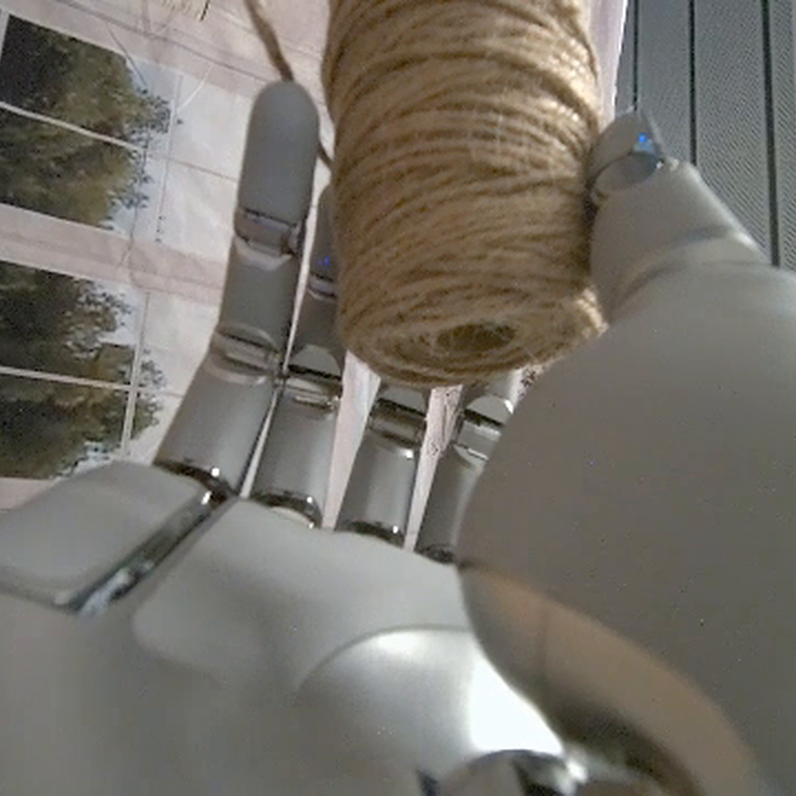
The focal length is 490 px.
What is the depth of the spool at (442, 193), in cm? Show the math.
True span ≈ 5.2 cm
Endpoints: (334, 193), (593, 193)
Apparent span = 593 - 334 = 259 px
Depth = focal length · true span / apparent span = 490 · 5.2 / 259 = 9.8 cm
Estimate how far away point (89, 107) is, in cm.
41.2
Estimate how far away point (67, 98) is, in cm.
40.6
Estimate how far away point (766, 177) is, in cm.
116.2
